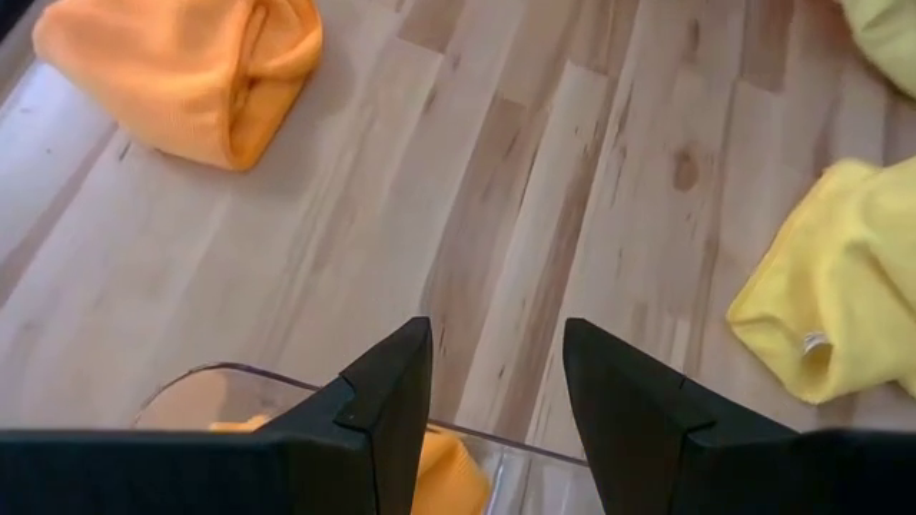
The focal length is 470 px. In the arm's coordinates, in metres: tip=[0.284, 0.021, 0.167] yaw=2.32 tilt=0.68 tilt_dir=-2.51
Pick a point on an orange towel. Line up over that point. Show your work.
Orange towel: pixel (447, 472)
Spot straight below the gripper: (450, 389)
Error right in the picture ≈ -0.003 m
Error up in the picture ≈ -0.044 m
Picture right, in the arm's axes = (cos(yaw), sin(yaw)) = (cos(2.32), sin(2.32)) = (-0.681, 0.732)
Picture up, in the arm's axes = (-sin(yaw), cos(yaw)) = (-0.732, -0.681)
Move = error right × picture right + error up × picture up = -0.003 × (-0.681, 0.732) + (-0.044) × (-0.732, -0.681) = (0.034, 0.028) m
Goal = tip + move = (0.284, 0.021) + (0.034, 0.028) = (0.318, 0.049) m
Length of the move = √(0.034² + 0.028²) = 0.044 m
Lined up already (within 0.02 m)? 0.044 ≥ 0.02, so no
